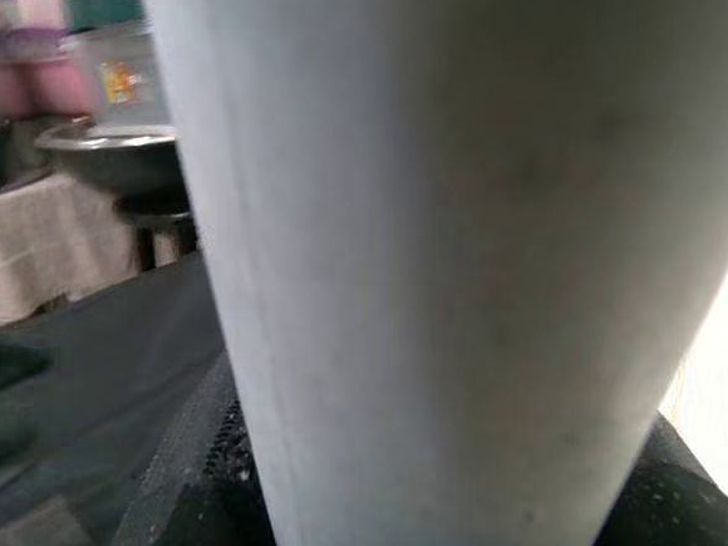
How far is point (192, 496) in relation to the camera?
0.205 ft

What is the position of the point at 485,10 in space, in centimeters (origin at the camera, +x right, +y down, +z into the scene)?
(1.0, -2.1, 4.0)

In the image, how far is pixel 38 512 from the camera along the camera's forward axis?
0.229m

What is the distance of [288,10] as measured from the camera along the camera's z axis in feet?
0.139

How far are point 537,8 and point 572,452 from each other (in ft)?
0.155

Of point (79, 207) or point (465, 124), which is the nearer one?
point (465, 124)

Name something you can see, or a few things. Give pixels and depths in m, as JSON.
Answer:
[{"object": "leg", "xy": [456, 241], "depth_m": 0.047}]

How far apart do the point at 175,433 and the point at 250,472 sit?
13 mm

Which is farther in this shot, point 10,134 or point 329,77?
point 10,134

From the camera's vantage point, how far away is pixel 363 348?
5.3 centimetres

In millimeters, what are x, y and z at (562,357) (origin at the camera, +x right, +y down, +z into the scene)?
(20, 8, 52)

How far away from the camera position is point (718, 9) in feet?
0.133

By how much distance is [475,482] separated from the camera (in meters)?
0.061

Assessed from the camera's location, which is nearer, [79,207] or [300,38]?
[300,38]

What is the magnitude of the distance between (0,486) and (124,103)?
0.546 meters

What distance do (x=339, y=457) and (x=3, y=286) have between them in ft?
3.059

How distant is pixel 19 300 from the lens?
81.8 cm

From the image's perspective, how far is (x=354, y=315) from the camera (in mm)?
51
